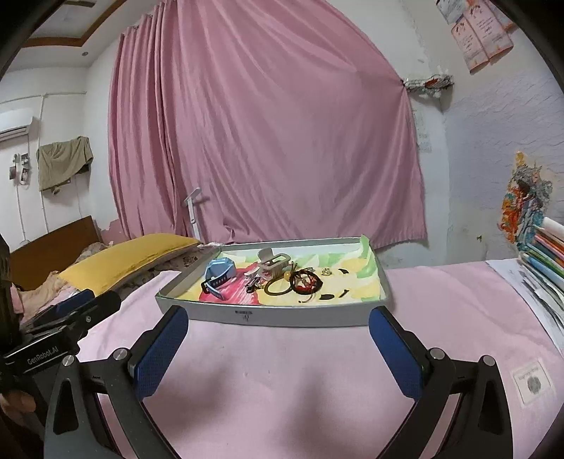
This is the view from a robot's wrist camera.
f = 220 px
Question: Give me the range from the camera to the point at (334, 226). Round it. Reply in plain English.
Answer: I'd say 130 cm.

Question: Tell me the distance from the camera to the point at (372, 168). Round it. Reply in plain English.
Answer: Somewhere near 111 cm.

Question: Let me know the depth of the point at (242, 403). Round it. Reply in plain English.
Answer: It's about 17 cm away.

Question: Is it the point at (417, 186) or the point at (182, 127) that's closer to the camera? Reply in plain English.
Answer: The point at (417, 186) is nearer.

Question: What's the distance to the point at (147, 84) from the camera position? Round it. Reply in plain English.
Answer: 109 cm, roughly.

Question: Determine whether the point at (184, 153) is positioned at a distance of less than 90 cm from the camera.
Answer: no

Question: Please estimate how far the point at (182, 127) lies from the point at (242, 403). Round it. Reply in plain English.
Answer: Close to 163 cm.

